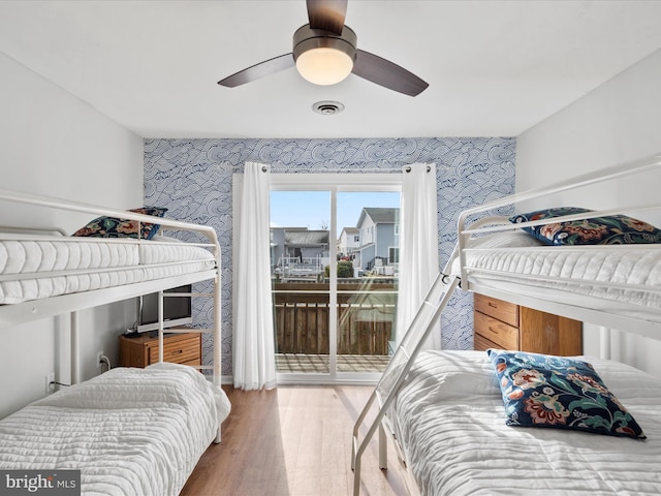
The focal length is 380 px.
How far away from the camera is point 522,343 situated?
9.00ft

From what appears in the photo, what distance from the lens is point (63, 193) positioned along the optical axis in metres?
2.66

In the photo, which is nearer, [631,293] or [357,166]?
[631,293]

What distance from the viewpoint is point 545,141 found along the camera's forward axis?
3.21 metres

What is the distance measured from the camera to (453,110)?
9.91ft

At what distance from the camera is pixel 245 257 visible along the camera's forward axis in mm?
3688

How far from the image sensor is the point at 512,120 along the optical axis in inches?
128

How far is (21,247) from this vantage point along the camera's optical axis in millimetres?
1162

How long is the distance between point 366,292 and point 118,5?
3.05 m

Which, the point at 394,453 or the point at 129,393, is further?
the point at 394,453

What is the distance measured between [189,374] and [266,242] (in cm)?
159

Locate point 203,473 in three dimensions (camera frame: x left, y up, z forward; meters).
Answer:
(0.79, -1.41, 2.34)

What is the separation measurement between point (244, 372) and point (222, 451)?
43.7 inches

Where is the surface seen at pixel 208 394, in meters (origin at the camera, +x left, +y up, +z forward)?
(0.79, -0.94, 2.43)

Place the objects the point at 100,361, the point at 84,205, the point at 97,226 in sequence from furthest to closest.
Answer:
1. the point at 100,361
2. the point at 97,226
3. the point at 84,205

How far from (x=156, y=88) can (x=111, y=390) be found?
6.48 feet

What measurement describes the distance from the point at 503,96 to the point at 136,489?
316 cm

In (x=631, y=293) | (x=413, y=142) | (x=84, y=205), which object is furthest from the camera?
(x=413, y=142)

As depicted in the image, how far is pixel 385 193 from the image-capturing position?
393 cm

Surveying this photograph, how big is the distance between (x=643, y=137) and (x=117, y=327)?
418 cm

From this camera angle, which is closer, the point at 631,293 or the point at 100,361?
the point at 631,293

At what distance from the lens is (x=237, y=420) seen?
3.06 meters

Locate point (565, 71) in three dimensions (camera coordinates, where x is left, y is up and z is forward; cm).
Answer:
(-148, 111, 237)
